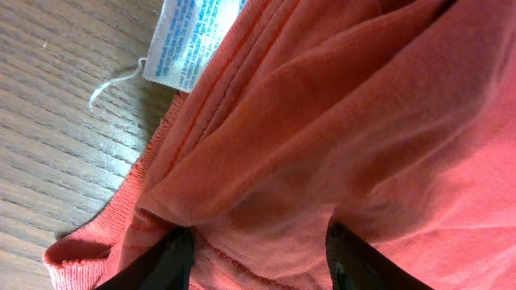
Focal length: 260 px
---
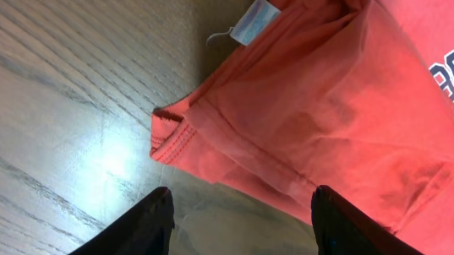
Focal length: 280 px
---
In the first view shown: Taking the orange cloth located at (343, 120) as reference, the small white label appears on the left side in the photo.
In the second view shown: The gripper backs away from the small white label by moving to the left.
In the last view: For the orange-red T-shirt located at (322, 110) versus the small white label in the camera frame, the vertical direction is down.
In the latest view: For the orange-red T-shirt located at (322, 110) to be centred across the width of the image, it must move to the left.
